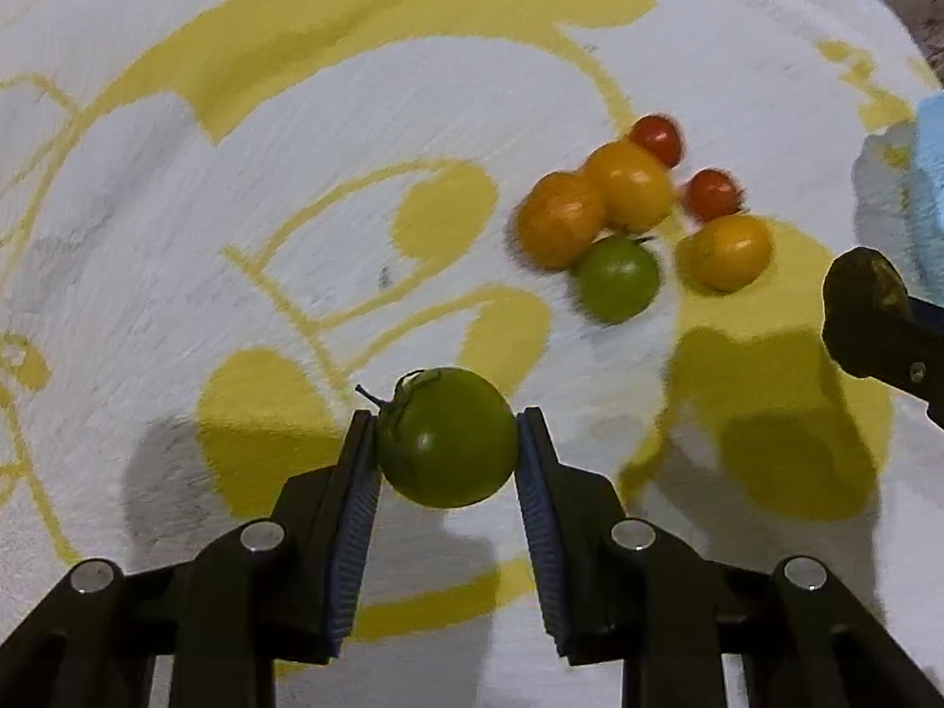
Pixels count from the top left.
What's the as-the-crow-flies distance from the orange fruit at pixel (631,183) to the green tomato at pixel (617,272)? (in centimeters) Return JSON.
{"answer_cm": 4.4}
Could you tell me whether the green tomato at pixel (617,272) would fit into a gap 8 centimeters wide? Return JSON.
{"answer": true}
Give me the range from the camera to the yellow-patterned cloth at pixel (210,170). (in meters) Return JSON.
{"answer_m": 0.241}
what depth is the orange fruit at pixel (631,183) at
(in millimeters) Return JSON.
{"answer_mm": 237}
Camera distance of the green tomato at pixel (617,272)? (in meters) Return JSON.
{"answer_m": 0.219}
